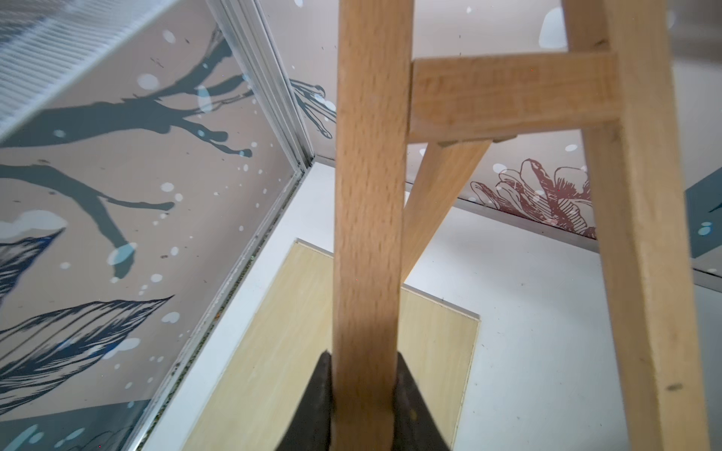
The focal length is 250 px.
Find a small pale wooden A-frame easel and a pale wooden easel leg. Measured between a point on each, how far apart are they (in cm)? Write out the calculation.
Small pale wooden A-frame easel: pixel (600, 88), depth ≈ 7.2 cm
Pale wooden easel leg: pixel (374, 22), depth ≈ 6.4 cm
Gap in the image plane ≈ 6.6 cm
Depth gap = 7.2 − 6.4 = 0.8 cm
Straight-line distance = √(gap in the image plane² + depth gap²) = √(6.6² + 0.8²) = 6.6 cm
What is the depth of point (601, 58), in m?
0.072
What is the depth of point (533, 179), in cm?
36.5
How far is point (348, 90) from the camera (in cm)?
6.5
